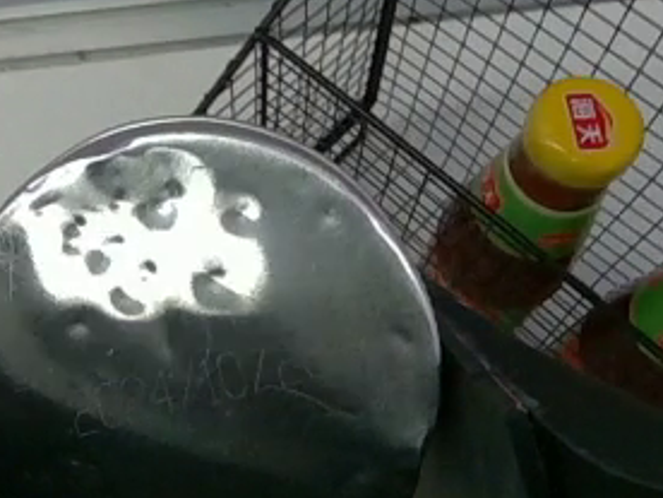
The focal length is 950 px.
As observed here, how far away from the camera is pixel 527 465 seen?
0.287 feet

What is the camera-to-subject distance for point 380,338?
11.2cm

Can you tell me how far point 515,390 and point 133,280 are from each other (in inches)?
1.70

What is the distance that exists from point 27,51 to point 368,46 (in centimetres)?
20.1

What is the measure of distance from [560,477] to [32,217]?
0.064m

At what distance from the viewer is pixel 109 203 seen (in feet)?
0.361

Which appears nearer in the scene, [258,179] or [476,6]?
[258,179]

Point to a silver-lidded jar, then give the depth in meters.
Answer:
(178, 386), 0.109 meters

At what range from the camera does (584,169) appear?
0.287 m

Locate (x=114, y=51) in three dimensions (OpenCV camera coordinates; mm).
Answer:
(-128, -116, 541)

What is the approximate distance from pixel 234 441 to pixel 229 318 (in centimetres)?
1.4

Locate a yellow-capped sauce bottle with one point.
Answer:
(539, 193)

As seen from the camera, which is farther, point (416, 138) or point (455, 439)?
point (416, 138)

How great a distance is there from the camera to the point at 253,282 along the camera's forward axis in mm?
110

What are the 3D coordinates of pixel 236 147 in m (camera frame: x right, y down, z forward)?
(-0.011, -0.012, 0.113)

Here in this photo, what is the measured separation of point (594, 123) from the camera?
28.7 centimetres

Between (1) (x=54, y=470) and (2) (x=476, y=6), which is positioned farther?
(2) (x=476, y=6)

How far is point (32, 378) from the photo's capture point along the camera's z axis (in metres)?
0.107

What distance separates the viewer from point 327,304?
0.112 meters
